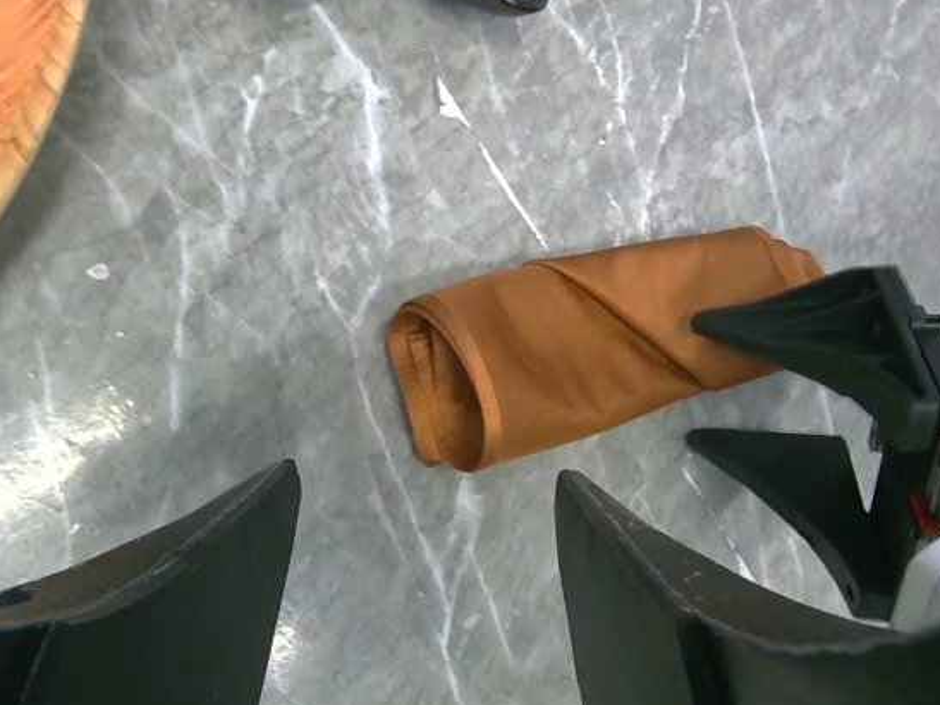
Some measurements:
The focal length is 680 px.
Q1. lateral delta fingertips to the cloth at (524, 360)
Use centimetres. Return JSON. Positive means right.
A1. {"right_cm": 3.6}

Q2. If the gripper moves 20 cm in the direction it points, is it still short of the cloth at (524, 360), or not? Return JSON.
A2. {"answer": false}

